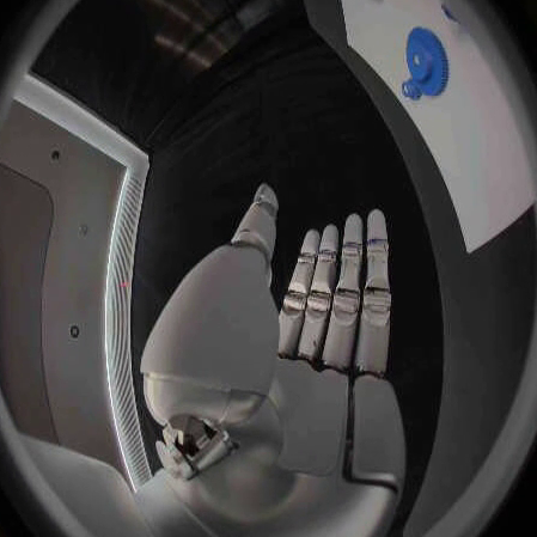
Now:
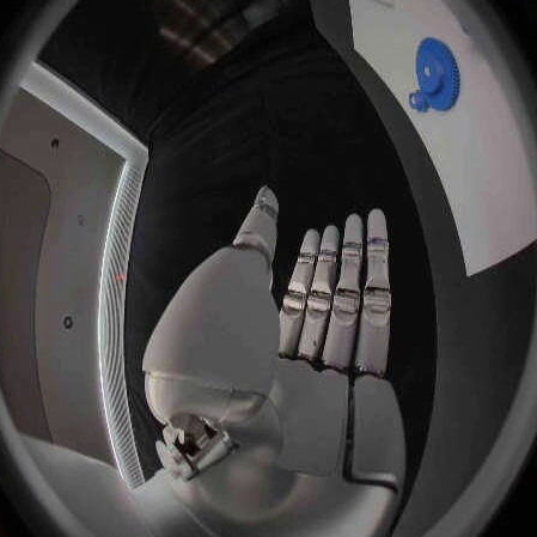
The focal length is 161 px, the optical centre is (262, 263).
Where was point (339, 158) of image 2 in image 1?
[338, 153]
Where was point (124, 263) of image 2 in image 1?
[129, 270]
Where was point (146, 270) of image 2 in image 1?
[151, 276]
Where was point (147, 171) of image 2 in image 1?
[148, 178]
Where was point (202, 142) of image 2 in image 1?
[202, 146]
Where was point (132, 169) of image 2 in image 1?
[133, 177]
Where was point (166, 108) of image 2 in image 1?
[165, 114]
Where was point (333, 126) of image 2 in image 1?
[331, 122]
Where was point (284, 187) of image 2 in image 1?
[285, 185]
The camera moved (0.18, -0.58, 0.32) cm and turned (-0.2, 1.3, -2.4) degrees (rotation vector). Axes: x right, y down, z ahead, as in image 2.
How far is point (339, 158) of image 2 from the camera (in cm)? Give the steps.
Same point in image 1: (338, 153)
Lens distortion: too large to triangulate
Estimated depth ≈ 55.6 cm
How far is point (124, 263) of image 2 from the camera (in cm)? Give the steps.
Same point in image 1: (129, 270)
Lens distortion: too large to triangulate
Estimated depth ≈ 106.4 cm
